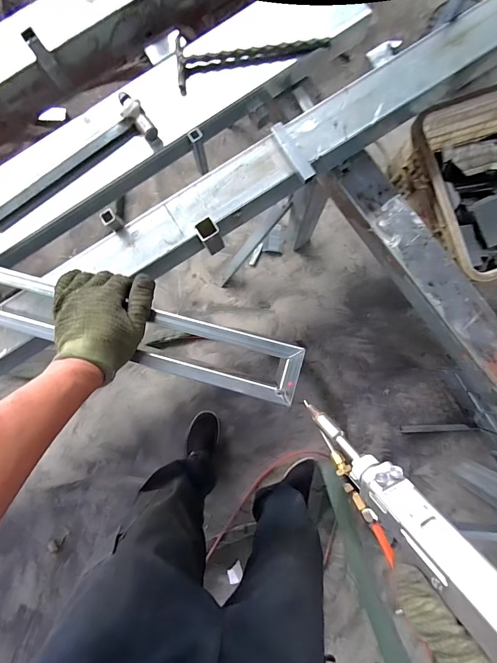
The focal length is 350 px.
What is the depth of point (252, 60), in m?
0.60
